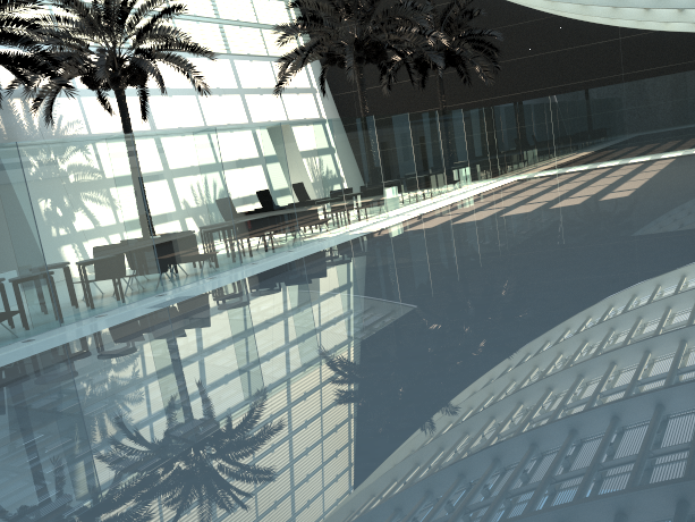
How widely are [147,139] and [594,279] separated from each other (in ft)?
29.5

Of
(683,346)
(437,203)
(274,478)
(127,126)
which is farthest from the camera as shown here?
(437,203)

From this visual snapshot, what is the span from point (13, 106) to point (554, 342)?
1950cm

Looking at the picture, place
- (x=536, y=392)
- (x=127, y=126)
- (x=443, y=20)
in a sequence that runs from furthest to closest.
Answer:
(x=443, y=20), (x=127, y=126), (x=536, y=392)

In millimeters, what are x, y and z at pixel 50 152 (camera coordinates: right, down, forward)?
(-4357, -1546, 15007)

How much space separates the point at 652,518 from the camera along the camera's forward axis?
4274mm

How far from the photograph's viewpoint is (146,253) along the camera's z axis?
1690cm

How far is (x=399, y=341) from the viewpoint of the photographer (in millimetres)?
9464

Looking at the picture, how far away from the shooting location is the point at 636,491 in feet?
15.2

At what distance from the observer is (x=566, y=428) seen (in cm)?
582

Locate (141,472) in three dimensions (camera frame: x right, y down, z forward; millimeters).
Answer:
(-1351, 1367, 6319)

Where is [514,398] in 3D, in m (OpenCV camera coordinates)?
(1.14, 0.93, 6.68)

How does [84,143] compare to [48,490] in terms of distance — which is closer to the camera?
[48,490]

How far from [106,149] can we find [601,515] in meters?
13.2

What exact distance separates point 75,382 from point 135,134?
781cm

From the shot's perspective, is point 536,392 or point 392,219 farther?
point 392,219

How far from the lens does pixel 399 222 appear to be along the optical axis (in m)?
25.1

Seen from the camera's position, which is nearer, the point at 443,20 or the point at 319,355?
the point at 319,355

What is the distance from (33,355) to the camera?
491 inches

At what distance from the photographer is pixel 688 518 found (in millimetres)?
4214

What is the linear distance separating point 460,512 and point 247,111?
3159 cm

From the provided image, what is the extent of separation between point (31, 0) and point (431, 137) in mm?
14914

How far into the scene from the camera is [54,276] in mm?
14673
